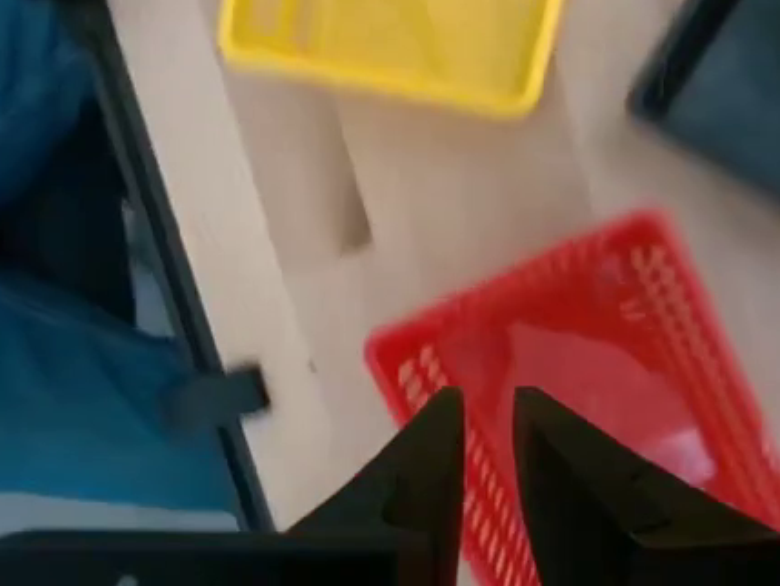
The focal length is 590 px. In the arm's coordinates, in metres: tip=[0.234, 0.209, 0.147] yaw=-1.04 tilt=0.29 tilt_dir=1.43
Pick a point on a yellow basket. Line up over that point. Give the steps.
Yellow basket: at (440, 40)
Going straight down, the gripper lands at: (532, 296)
Offset right in the image ≈ -0.041 m
Offset up in the image ≈ 0.104 m
Image right, in the arm's axes = (cos(yaw), sin(yaw)) = (cos(-1.04), sin(-1.04)) = (0.506, -0.862)
Image up, in the arm's axes = (-sin(yaw), cos(yaw)) = (0.862, 0.506)
Move = offset right × image right + offset up × image up = -0.041 × (0.506, -0.862) + 0.104 × (0.862, 0.506) = (0.069, 0.088) m
New position = tip + move = (0.234, 0.209) + (0.069, 0.088) = (0.303, 0.297) m
Distance to move = √(0.069² + 0.088²) = 0.112 m
Lined up before the move (within 0.02 m)? 0.112 ≥ 0.02, so no
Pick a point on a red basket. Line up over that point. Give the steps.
Red basket: at (591, 326)
Going straight down, the gripper lands at: (532, 296)
Offset right in the image ≈ 0.025 m
Offset up in the image ≈ -0.012 m
Image right, in the arm's axes = (cos(yaw), sin(yaw)) = (cos(-1.04), sin(-1.04)) = (0.506, -0.862)
Image up, in the arm's axes = (-sin(yaw), cos(yaw)) = (0.862, 0.506)
Move = offset right × image right + offset up × image up = 0.025 × (0.506, -0.862) + (-0.012) × (0.862, 0.506) = (0.002, -0.028) m
New position = tip + move = (0.234, 0.209) + (0.002, -0.028) = (0.236, 0.181) m
Distance to move = √(0.002² + (-0.028)²) = 0.028 m
Lined up before the move (within 0.02 m)? 0.028 ≥ 0.02, so no
